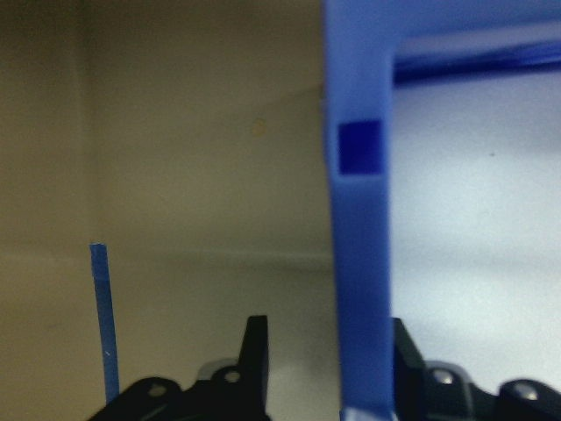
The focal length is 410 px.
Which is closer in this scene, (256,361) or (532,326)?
(256,361)

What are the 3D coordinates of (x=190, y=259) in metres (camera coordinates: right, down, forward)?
(-0.054, 0.028, 0.233)

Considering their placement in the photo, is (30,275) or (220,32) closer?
(220,32)

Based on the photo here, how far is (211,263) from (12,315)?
133mm

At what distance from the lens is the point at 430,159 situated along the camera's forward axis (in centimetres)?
20.6

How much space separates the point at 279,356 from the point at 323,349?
27 mm

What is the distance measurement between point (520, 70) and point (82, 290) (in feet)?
0.866

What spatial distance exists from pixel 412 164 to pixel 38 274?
0.224 meters

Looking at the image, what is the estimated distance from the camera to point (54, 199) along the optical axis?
22.9cm

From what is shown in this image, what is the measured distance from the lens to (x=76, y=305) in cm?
24.5

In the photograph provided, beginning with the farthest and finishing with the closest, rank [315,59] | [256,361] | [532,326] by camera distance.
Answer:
[532,326], [315,59], [256,361]

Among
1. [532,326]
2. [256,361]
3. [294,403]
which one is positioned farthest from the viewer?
[294,403]

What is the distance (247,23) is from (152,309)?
0.553 feet

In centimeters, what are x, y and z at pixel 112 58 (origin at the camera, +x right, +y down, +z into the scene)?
(-8.8, -7.8, 20.7)

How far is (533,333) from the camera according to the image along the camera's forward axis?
0.225m

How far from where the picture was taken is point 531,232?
0.211 metres

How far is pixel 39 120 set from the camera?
0.218 meters

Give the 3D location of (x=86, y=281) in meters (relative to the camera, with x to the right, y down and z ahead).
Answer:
(-0.117, 0.042, 0.240)

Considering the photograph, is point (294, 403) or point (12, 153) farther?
point (294, 403)

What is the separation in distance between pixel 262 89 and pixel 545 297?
0.187m

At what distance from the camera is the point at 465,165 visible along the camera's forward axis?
8.10 inches

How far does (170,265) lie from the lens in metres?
0.234

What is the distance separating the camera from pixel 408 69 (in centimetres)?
19.3
